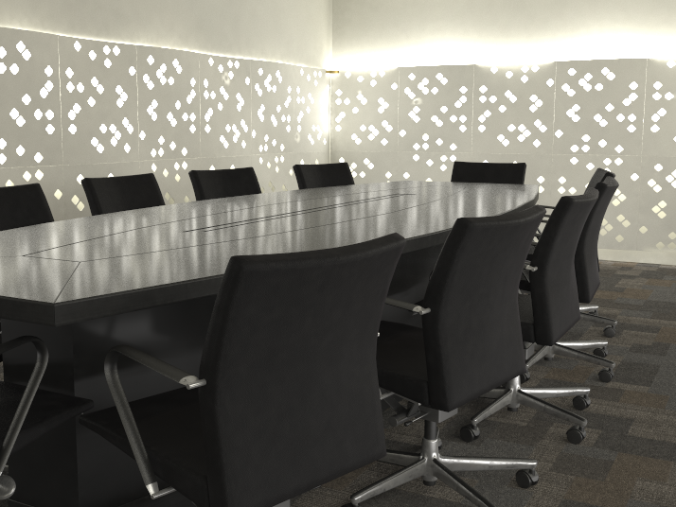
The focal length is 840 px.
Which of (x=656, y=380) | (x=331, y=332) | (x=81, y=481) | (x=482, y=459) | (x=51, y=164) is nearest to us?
(x=331, y=332)

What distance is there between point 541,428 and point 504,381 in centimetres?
67

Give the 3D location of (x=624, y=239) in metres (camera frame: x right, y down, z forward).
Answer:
(1.98, -0.10, 5.92)

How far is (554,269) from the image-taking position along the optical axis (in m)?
2.54

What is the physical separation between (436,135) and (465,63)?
58cm

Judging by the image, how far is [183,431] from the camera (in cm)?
157

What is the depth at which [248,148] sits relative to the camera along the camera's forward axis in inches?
227

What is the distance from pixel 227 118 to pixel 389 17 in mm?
1870

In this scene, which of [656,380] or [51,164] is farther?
[51,164]

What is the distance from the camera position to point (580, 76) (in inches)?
232

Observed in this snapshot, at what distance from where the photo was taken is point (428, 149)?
256 inches

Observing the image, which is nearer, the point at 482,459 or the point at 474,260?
the point at 474,260

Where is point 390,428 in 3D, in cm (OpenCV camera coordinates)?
(17, 56, 269)

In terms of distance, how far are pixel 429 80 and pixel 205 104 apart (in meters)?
1.92

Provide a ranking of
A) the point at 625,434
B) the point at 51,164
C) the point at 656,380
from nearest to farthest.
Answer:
the point at 625,434 < the point at 656,380 < the point at 51,164

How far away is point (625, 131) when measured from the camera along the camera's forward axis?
5.84 m

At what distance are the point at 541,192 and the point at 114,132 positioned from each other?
3.24 metres

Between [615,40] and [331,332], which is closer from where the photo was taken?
[331,332]

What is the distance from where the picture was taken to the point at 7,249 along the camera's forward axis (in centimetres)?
202

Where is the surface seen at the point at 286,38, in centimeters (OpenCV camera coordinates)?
(-39, -161, 623)

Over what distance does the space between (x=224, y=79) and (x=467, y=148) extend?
1.95 m

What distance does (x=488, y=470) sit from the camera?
238 cm

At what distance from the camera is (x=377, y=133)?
6811 mm
